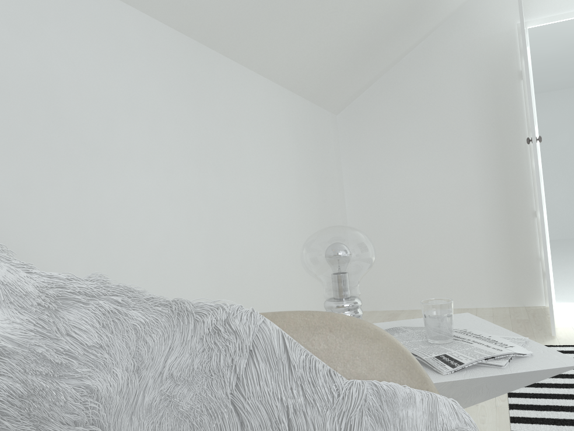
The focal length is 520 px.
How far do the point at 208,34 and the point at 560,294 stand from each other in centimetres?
344

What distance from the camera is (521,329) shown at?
3.17 metres

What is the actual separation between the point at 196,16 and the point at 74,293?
165 cm

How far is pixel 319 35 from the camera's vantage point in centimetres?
289

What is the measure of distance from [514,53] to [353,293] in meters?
3.26

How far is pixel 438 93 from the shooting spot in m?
3.98

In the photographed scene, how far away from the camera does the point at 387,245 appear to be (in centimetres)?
417

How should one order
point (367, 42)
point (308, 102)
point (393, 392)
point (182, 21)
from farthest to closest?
1. point (308, 102)
2. point (367, 42)
3. point (182, 21)
4. point (393, 392)

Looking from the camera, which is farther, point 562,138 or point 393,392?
point 562,138

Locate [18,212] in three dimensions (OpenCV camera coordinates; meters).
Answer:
(-0.68, -0.01, 1.31)

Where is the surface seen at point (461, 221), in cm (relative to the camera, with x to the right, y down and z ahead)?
(133, 5, 395)

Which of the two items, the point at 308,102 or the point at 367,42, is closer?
the point at 367,42

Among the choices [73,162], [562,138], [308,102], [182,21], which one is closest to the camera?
[73,162]

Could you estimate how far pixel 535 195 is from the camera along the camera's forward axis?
12.3ft

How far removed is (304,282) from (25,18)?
7.16 ft

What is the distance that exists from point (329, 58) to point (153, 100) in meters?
1.62

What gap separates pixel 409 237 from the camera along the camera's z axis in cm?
410

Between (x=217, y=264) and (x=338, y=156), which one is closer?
(x=217, y=264)

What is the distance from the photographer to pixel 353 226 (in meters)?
4.26

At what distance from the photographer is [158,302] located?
0.77 m

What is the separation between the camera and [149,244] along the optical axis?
1789mm

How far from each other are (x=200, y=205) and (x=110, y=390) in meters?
1.51

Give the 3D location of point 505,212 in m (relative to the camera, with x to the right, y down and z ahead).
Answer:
(1.62, -0.02, 3.84)
